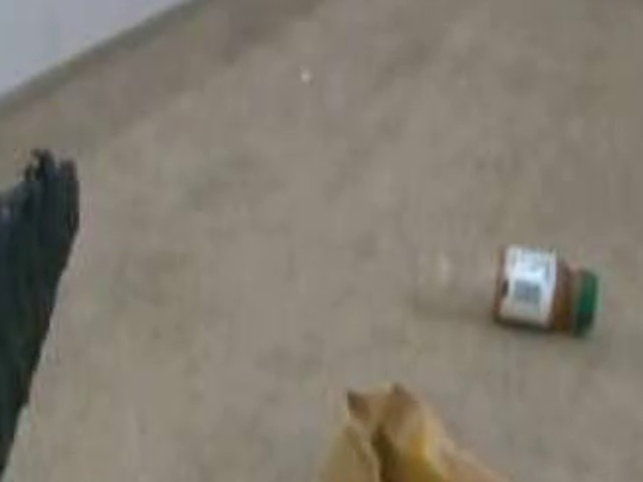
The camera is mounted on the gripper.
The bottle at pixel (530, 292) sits 88cm from the camera.
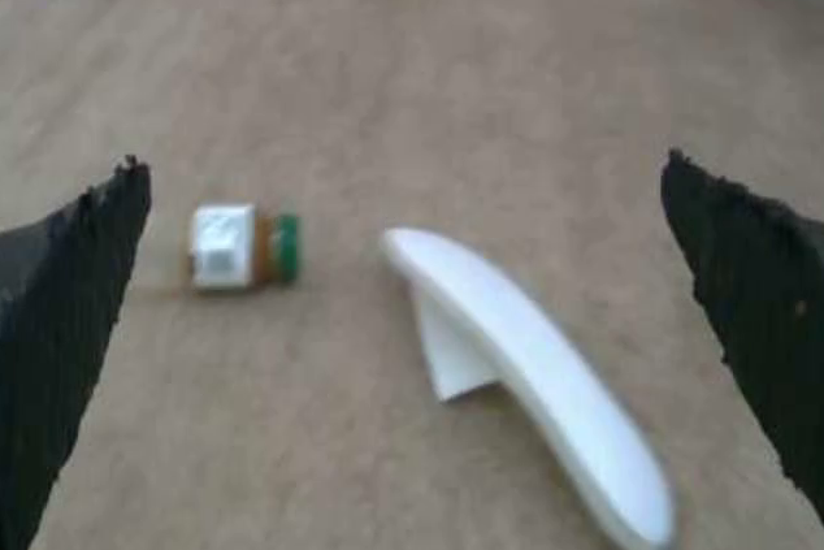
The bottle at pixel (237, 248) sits 51cm from the camera.
